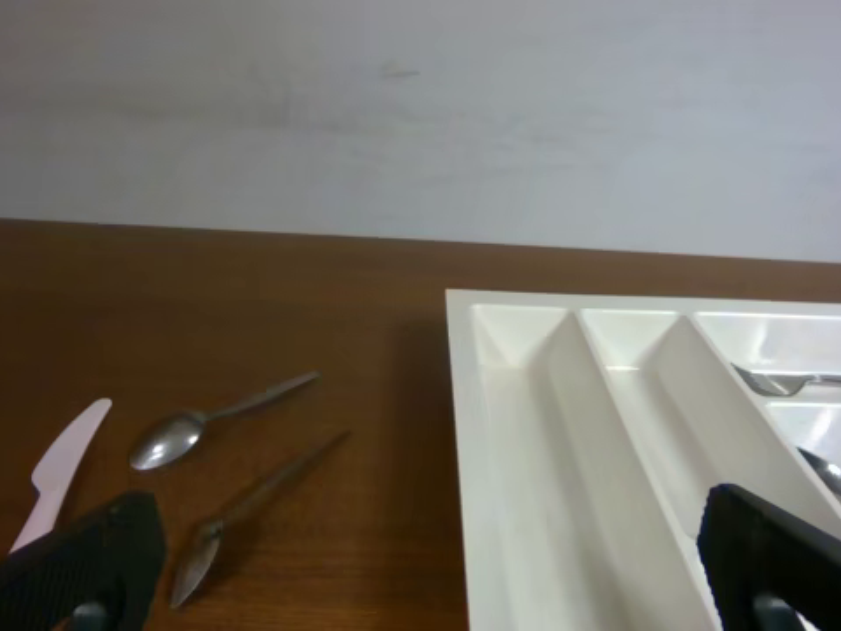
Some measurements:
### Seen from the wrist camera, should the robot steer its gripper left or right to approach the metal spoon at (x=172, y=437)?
left

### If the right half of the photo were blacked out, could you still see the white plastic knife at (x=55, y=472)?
yes

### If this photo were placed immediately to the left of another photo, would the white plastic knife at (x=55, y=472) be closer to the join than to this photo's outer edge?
no

